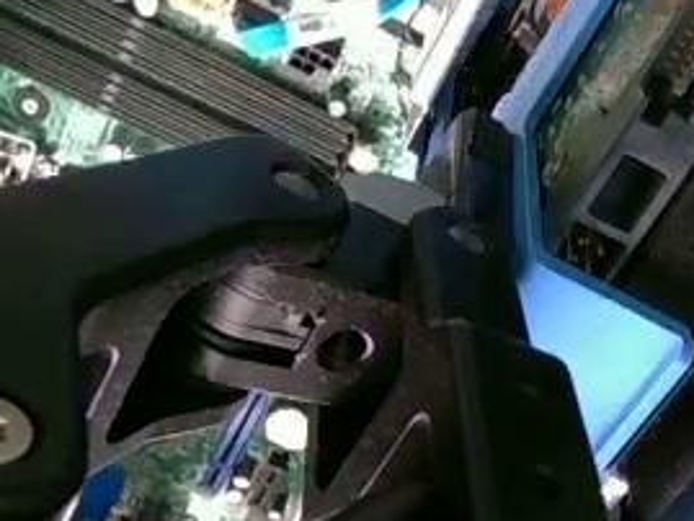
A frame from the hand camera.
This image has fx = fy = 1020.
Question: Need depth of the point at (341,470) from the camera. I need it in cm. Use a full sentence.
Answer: Looking through the camera, the point at (341,470) is about 10.6 centimetres away.

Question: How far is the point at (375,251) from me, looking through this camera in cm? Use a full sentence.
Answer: From the look of it, the point at (375,251) is 12.2 centimetres from the camera.

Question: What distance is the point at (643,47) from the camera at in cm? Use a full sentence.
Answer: Along the camera's viewing axis, the point at (643,47) is 12.9 centimetres out.

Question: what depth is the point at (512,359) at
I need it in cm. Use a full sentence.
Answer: The range from the camera to the point at (512,359) is 9.4 centimetres.

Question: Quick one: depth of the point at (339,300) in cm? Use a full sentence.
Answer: Looking through the camera, the point at (339,300) is about 11.5 centimetres away.

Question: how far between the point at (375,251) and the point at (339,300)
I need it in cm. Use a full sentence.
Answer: Going straight from the point at (375,251) to the point at (339,300) covers 1.0 centimetres.

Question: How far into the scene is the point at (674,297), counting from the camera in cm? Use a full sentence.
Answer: Along the camera's viewing axis, the point at (674,297) is 13.3 centimetres out.

